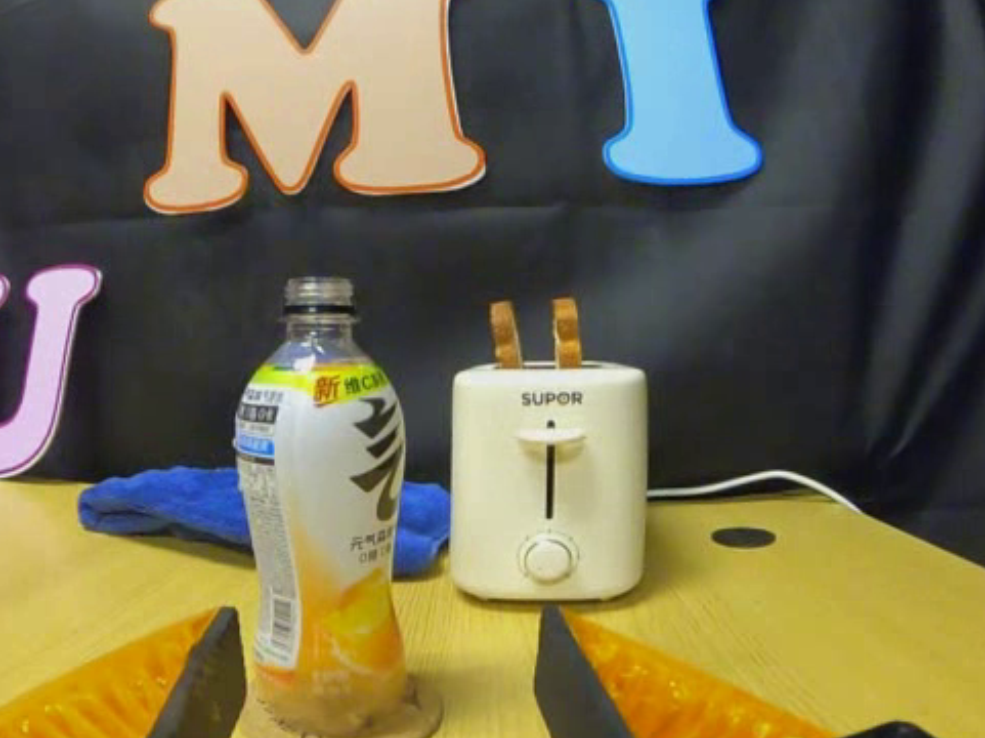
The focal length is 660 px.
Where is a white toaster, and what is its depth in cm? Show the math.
Position in the image: (545, 421)
Edges: (451, 481), (646, 481)
Apparent size = 646 - 451 = 195 px
True size ≈ 11.8 cm
Depth = focal length × true size / apparent size = 660 × 11.8 / 195 = 39.9 cm
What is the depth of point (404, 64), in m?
0.619
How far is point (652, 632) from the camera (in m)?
0.318
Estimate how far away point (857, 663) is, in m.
0.231
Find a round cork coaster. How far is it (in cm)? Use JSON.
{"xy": [400, 728], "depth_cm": 22.9}
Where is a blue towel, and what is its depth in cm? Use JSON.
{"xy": [183, 499], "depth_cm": 47.9}
